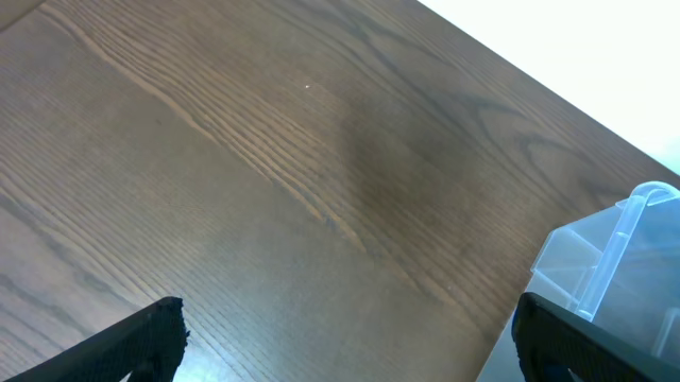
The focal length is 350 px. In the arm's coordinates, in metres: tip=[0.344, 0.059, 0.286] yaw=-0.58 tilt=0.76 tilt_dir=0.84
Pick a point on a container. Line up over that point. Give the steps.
Container: pixel (606, 270)
Going straight down, the gripper lands at: (299, 299)
Error right in the picture: about 0.245 m
Error up in the picture: about 0.026 m
Picture right, in the arm's axes = (cos(yaw), sin(yaw)) = (cos(-0.58), sin(-0.58)) = (0.836, -0.548)
Picture up, in the arm's axes = (-sin(yaw), cos(yaw)) = (0.548, 0.836)
Move = error right * picture right + error up * picture up = 0.245 * (0.836, -0.548) + 0.026 * (0.548, 0.836) = (0.219, -0.113) m
New position = tip + move = (0.344, 0.059) + (0.219, -0.113) = (0.563, -0.054) m
Distance to move = sqrt(0.219^2 + (-0.113)^2) = 0.246 m
Lined up before the move (within 0.02 m)? 0.246 >= 0.02, so no
